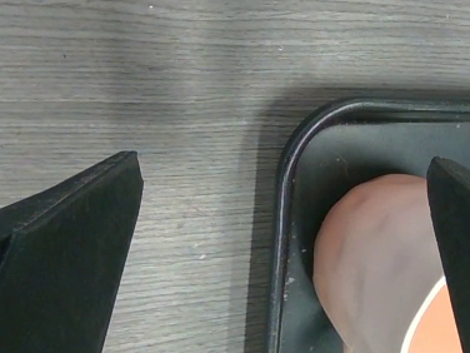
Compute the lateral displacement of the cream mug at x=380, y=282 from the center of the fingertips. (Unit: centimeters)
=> 3.6 cm right to line up with the cream mug at x=380, y=282.
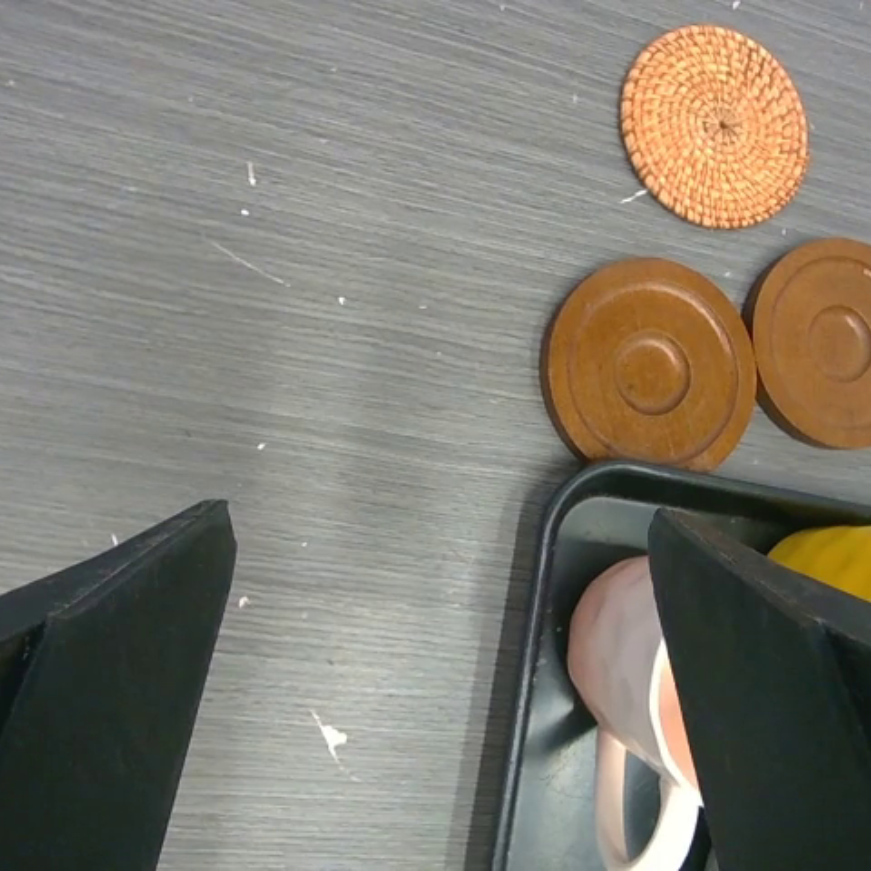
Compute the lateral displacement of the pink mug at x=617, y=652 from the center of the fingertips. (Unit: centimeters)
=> 6.5 cm right to line up with the pink mug at x=617, y=652.
